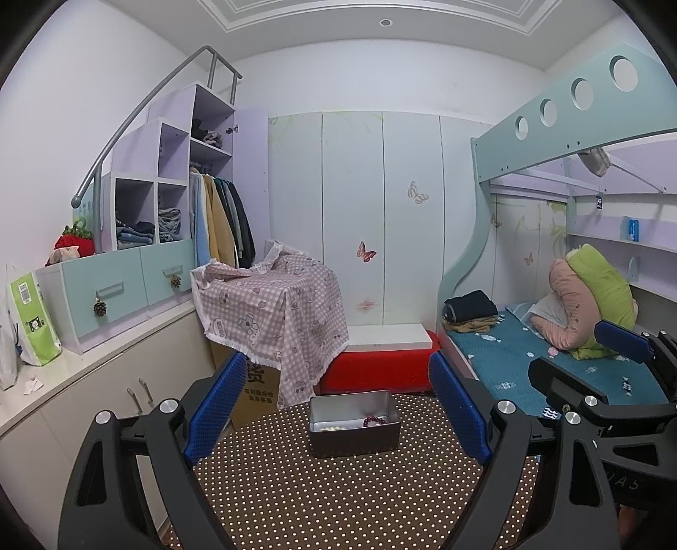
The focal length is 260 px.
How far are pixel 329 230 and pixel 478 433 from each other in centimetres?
167.7

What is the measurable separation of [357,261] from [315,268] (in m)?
0.358

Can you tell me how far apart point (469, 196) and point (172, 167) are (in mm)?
1828

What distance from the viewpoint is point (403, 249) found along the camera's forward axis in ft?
5.517

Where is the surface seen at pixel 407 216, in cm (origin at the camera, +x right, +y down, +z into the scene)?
(44.4, -43.7, 163.1)

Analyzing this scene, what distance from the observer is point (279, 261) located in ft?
5.268

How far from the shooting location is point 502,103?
1358 mm

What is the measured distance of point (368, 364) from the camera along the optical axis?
147.1cm

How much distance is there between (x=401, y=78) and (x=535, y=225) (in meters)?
1.449

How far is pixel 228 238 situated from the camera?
1.332 meters

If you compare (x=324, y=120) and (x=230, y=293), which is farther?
(x=324, y=120)

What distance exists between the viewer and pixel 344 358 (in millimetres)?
1472

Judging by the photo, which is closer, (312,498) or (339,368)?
(312,498)

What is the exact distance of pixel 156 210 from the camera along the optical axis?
2.932ft

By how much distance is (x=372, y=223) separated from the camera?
5.452 feet

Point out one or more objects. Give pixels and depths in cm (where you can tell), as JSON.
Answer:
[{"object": "pale bead strand", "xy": [334, 428]}, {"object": "round dotted tabletop", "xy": [338, 499], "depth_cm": 28.0}, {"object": "grey metal tin", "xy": [354, 423]}, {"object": "dark red bead bracelet", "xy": [376, 420]}]

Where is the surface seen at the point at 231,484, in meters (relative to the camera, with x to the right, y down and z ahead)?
(-0.169, 0.314, 0.292)

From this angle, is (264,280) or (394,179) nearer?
(264,280)
